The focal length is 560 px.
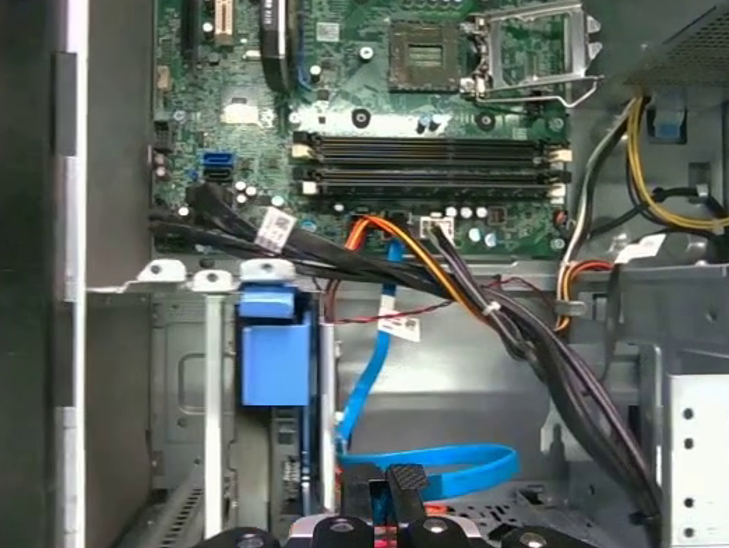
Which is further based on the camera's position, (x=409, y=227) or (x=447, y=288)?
(x=409, y=227)

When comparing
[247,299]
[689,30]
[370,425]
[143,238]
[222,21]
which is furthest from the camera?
[370,425]

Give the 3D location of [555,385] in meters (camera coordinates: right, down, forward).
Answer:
(0.082, 0.048, 0.241)

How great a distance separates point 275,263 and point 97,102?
0.085m

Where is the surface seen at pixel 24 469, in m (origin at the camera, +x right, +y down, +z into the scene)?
(-0.099, 0.057, 0.156)

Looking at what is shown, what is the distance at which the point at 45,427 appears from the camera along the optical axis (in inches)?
6.19

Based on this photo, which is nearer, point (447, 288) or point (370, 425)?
point (447, 288)

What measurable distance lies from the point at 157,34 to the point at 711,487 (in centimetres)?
34.1

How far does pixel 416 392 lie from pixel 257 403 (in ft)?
0.592

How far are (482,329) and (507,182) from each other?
0.300ft

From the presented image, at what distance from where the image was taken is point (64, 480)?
163mm

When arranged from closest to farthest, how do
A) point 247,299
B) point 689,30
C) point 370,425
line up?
point 247,299 < point 689,30 < point 370,425

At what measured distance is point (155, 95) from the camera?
0.314 m

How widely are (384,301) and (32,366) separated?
16.4cm

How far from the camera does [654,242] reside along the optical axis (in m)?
0.259

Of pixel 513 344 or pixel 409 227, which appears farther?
pixel 409 227

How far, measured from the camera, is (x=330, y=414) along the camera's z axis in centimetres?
19.2

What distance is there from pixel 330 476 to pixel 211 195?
0.469 feet

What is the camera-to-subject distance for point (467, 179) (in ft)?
1.049

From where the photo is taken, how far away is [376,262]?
0.268 meters

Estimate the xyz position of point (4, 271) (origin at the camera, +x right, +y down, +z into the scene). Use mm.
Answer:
(-105, -1, 156)

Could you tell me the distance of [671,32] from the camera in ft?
0.835

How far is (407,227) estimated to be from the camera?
30.9cm
